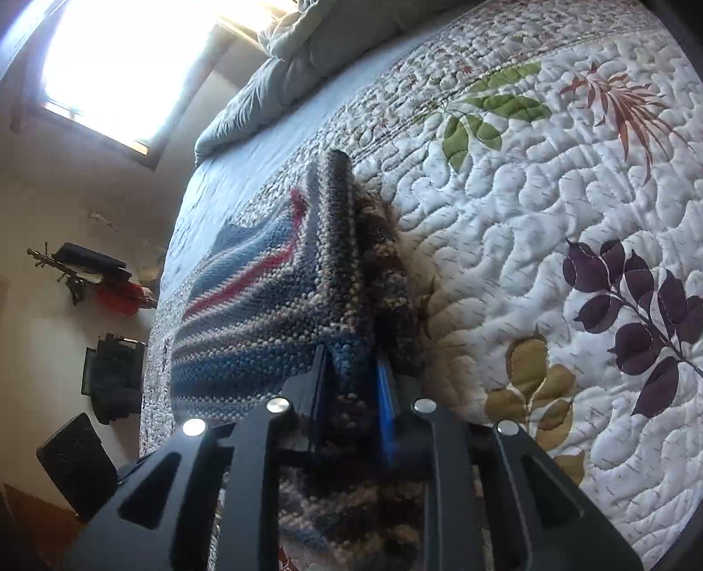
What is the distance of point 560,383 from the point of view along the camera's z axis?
8.2cm

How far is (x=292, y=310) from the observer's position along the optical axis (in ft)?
0.415

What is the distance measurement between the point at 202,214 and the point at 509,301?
96.0 cm

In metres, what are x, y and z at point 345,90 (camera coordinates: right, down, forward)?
(-0.009, -0.284, 0.327)

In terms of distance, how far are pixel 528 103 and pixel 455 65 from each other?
0.094 m

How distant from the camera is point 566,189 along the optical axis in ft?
0.328

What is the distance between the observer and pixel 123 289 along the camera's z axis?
176.6 cm

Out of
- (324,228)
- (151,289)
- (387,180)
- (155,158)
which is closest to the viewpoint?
(324,228)

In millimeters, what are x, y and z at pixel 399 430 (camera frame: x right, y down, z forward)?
(14, 42, 70)

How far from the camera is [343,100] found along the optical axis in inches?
12.37

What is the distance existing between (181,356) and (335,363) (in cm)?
13.9

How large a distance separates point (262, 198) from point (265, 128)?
1.239 ft

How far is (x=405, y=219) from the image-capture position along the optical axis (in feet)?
0.580

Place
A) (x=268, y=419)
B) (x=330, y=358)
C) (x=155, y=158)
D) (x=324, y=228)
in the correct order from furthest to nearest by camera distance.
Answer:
(x=155, y=158), (x=324, y=228), (x=330, y=358), (x=268, y=419)

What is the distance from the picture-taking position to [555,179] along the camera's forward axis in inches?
4.16

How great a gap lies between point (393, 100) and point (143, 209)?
2.755m

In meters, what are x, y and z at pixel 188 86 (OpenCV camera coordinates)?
(-1.086, -1.330, 1.211)

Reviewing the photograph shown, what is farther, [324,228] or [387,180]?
[387,180]

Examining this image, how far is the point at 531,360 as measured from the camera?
9.5cm

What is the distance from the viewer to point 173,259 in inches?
36.73

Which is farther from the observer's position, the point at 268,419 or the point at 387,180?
the point at 387,180

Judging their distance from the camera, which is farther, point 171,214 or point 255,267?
point 171,214

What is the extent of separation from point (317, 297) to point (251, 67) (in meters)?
1.826
